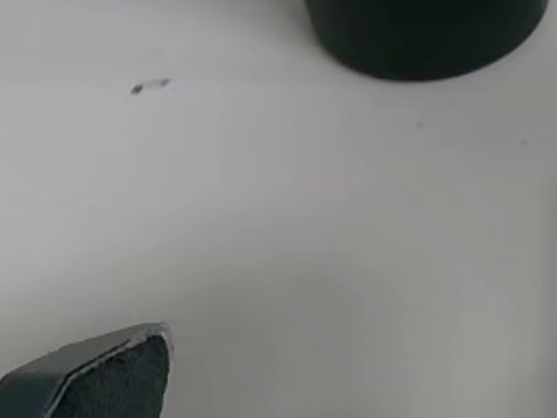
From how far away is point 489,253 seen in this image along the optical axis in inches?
5.97

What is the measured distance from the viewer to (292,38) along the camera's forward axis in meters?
0.201

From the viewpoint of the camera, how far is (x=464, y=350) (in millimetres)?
140

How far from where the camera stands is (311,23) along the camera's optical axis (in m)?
0.202

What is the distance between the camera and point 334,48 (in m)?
0.196

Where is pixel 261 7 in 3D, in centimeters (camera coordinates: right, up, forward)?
(-0.3, 5.0, 20.9)

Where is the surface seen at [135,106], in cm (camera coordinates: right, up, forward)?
(-3.2, 2.3, 19.5)

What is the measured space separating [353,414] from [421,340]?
19 mm

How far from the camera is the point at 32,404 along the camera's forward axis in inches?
2.92

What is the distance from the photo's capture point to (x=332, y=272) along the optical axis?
0.155m

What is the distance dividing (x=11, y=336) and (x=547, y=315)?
0.099 metres

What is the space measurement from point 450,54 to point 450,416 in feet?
0.285

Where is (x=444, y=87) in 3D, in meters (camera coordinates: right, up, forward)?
(0.037, 0.027, 0.182)

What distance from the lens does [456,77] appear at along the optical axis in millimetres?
184

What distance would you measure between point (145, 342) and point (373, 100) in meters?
0.102

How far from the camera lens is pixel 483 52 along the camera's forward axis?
184 mm
